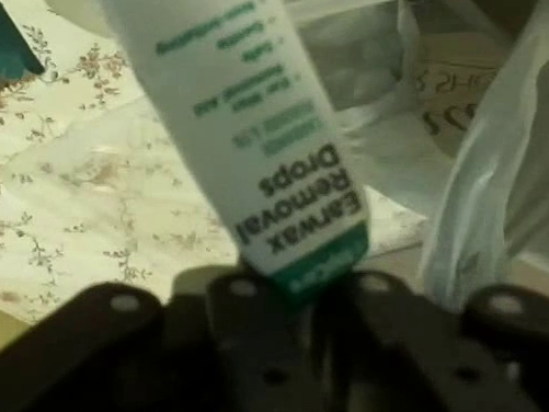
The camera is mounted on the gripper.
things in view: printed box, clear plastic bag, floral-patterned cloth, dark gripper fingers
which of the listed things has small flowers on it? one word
cloth

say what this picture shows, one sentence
A white and green box of earwax removal drops appears upside down at the dark gripper fingers, with floral-patterned fabric and clear plastic bags behind it.

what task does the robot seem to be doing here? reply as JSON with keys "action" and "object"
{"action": "holding or grasping", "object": "earwax removal drops box"}

Pixel (354, 377) and the white-and-green box near (181, 16): distance (millimetres)? Leave out the unit.
63

